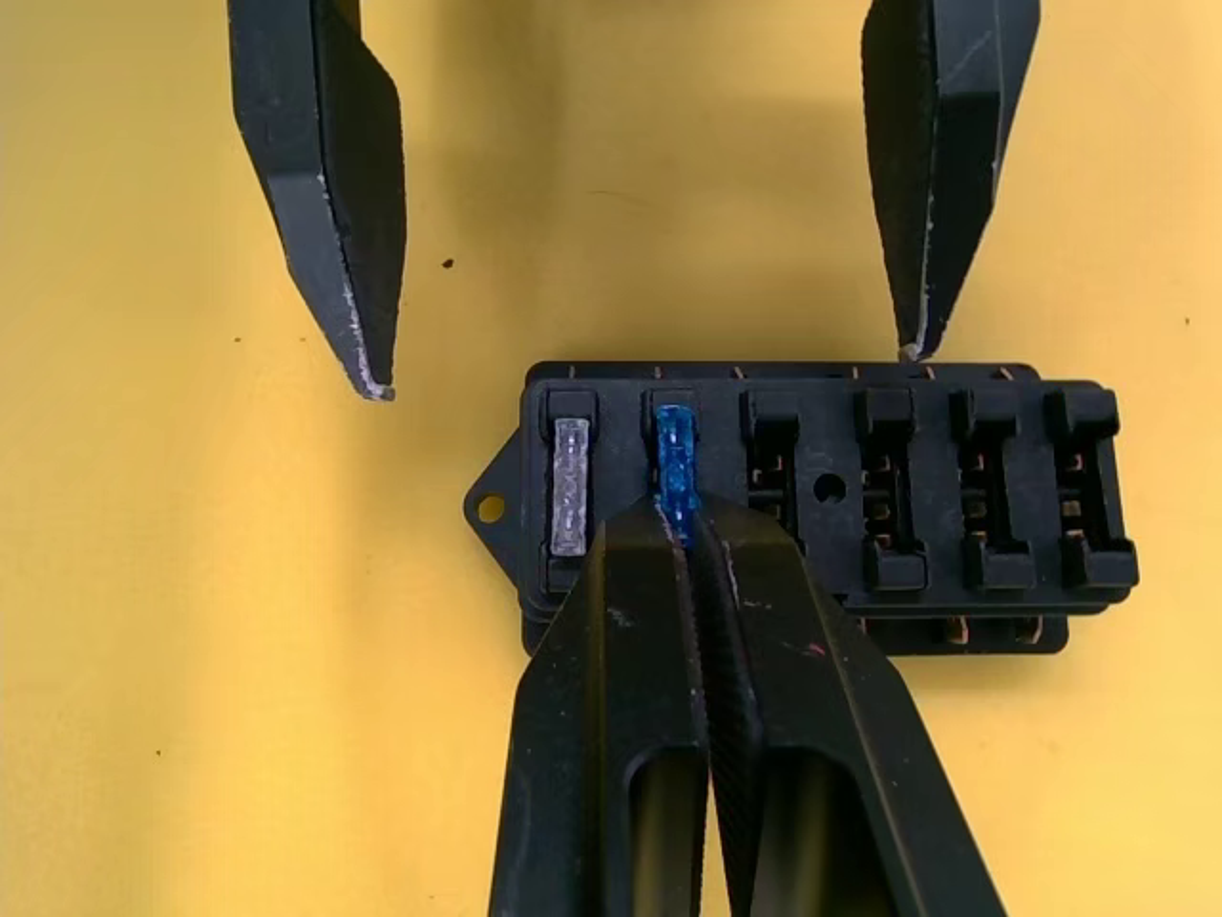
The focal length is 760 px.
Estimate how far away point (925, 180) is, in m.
0.094
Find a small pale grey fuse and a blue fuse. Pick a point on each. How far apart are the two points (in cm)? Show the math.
Small pale grey fuse: at (569, 457), depth: about 10.6 cm
Blue fuse: at (673, 419), depth: about 10.7 cm
Gap in the image plane: about 1.5 cm
Depth gap = 10.7 - 10.6 = 0.1 cm
Distance = sqrt(gap in the image plane^2 + depth gap^2) = sqrt(1.5^2 + 0.1^2) = 1.5 cm
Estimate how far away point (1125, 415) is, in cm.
14.2
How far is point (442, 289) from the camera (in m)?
0.137
